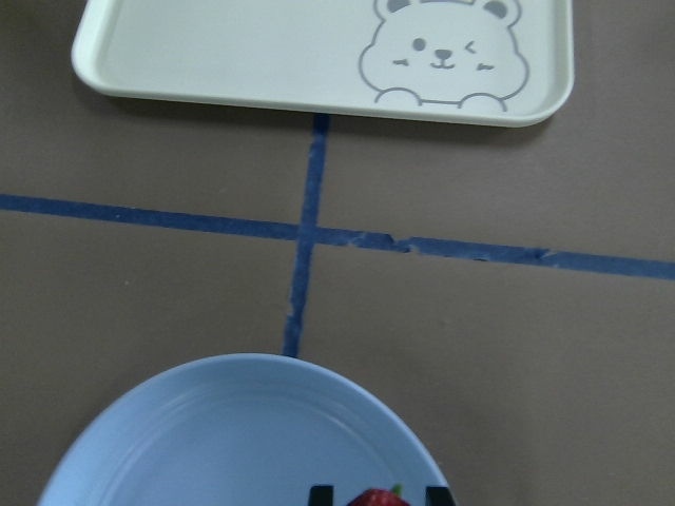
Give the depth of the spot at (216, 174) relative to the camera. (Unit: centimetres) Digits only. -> 29.2
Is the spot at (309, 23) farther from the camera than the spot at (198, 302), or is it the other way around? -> spot at (309, 23)
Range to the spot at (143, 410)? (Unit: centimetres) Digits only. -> 23.8
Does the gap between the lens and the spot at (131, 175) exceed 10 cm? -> Yes
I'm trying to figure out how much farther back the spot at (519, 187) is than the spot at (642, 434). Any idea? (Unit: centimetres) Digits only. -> 3.9
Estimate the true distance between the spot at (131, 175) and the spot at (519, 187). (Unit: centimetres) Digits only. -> 23.0
